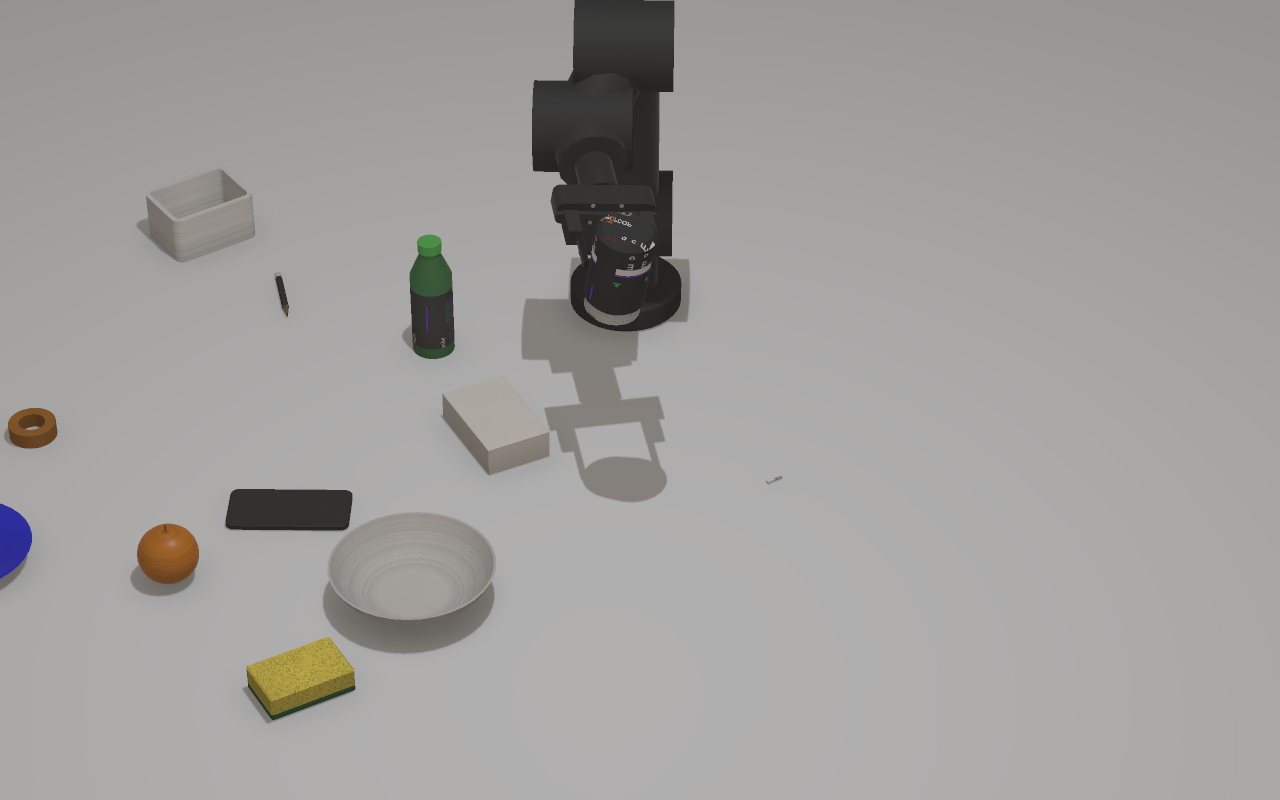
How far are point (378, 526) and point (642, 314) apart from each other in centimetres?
54.2

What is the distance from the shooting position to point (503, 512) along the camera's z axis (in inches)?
146.86

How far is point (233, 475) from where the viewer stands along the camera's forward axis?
12.421 feet

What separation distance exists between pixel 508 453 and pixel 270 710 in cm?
51.0

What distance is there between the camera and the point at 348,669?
11.347 ft

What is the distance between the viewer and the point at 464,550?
3636 millimetres

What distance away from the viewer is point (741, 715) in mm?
3446

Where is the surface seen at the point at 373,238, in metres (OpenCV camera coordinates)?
(-0.356, -0.216, 4.199)

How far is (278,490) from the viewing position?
374.9 cm

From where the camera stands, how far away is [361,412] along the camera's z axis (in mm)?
3888

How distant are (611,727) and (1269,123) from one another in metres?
1.559

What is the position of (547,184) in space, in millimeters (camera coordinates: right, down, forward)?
(-127, -295, 4307)

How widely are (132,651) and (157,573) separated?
4.14 inches

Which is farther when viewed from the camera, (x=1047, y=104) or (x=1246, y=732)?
(x=1047, y=104)

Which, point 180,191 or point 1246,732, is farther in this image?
point 180,191

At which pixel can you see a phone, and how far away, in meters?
[289, 509], 3.720 meters

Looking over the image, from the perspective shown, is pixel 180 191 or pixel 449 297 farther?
pixel 180 191

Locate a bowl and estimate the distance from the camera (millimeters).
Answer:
(412,568), 3640 millimeters

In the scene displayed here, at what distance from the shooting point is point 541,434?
379.2 centimetres
